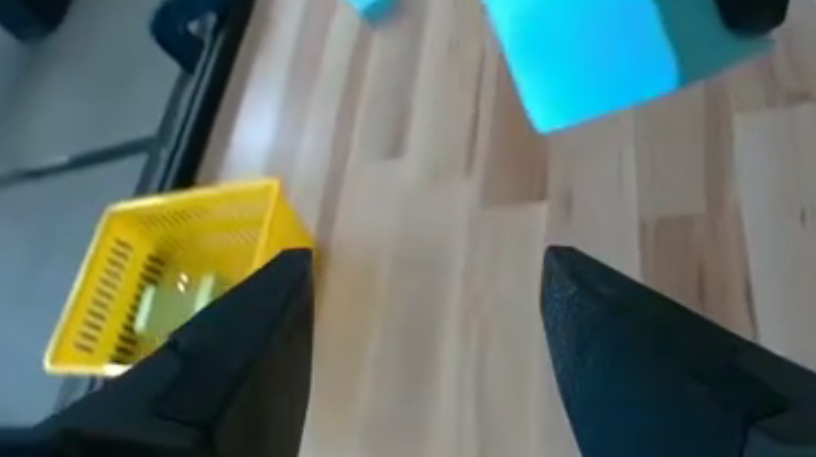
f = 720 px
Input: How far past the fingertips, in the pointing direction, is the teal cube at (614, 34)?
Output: About 1 cm.
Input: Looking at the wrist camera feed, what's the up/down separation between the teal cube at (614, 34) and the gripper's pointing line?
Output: That's 4 cm up, gripper frame.
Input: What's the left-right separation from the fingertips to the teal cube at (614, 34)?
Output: Looks like 3 cm to the right.
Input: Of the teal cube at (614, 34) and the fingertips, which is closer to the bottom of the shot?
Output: The fingertips are closer to the bottom edge than the teal cube at (614, 34).
